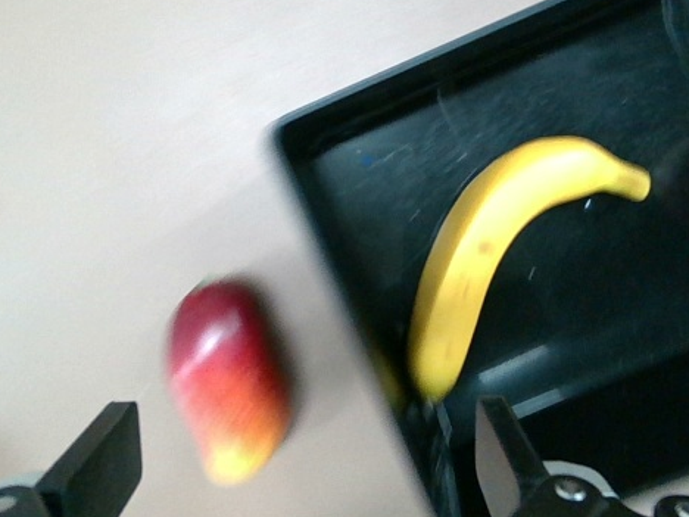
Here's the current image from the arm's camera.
Input: Hey, is the hand aimed at the oblong dark-red-and-orange fruit to within about 4 cm?
Output: no
Input: Compute the distance along the gripper's forward axis from the finger tips to the oblong dark-red-and-orange fruit. Use centimetres. Just the number.
Output: 15.2
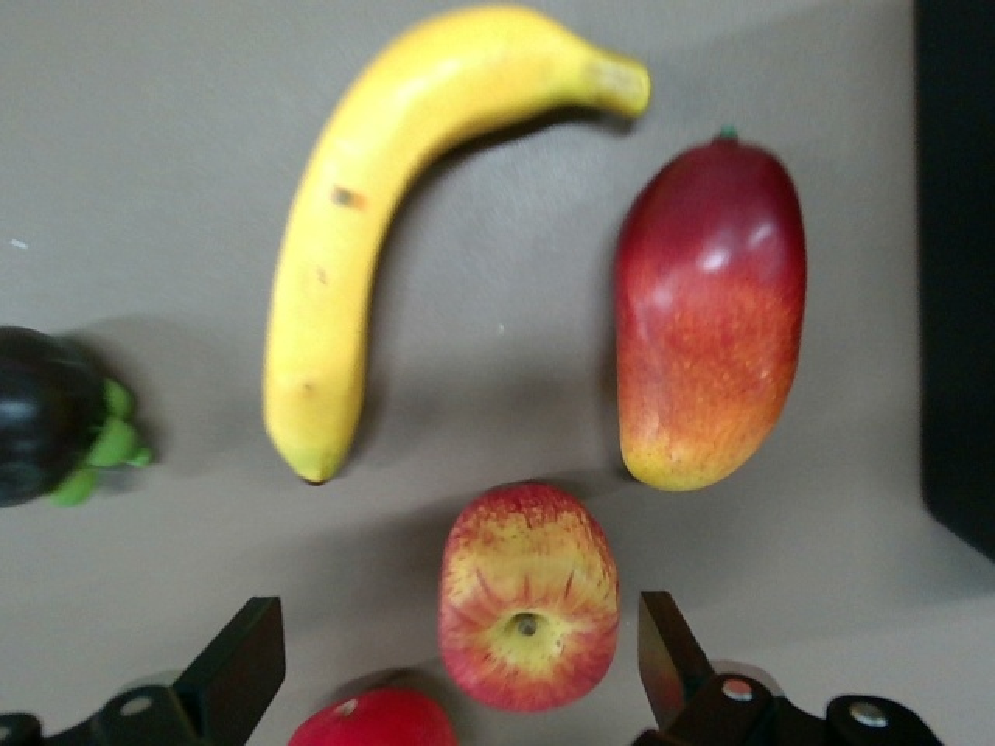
Input: Hey, is the hand aimed at the apple at (527,597) to within about 1 cm?
Output: no
Input: Compute the distance along the gripper's forward axis from the finger tips to the banana at (364,233). Use centimetres. Just the number.
Output: 4.4
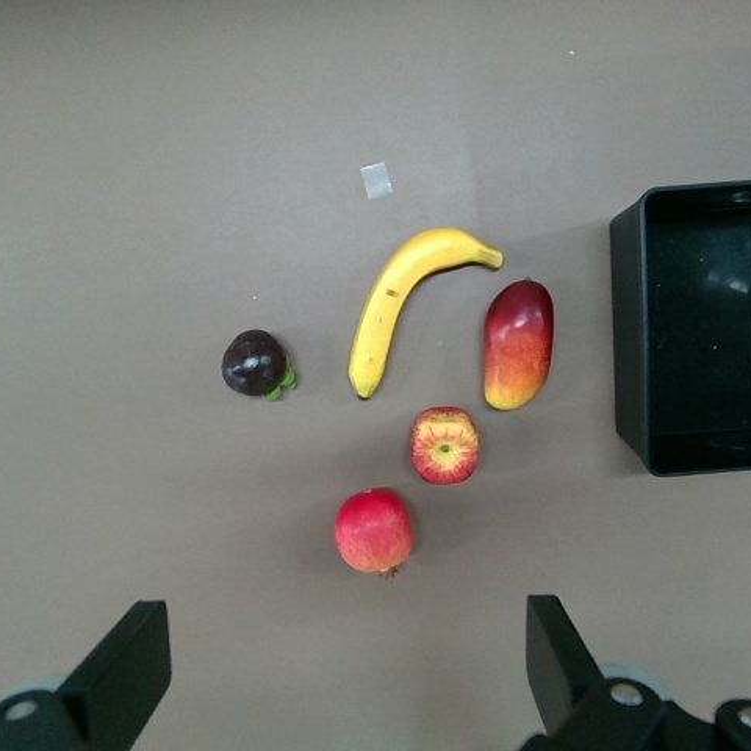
Input: Compute the distance along the gripper's forward axis from the finger tips to the apple at (446,446). Use centimetres. Just the number.
Output: 38.8
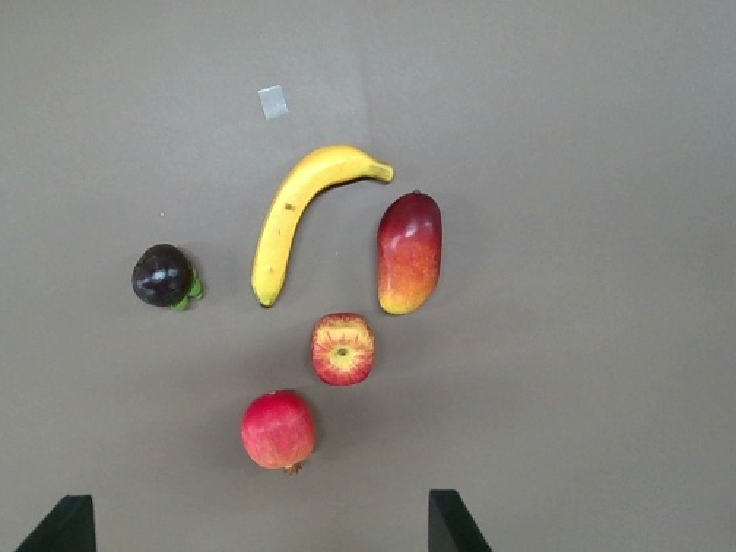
Input: Compute the distance along the gripper's forward axis from the finger tips to the apple. Use centimetres. Just the number.
Output: 38.5
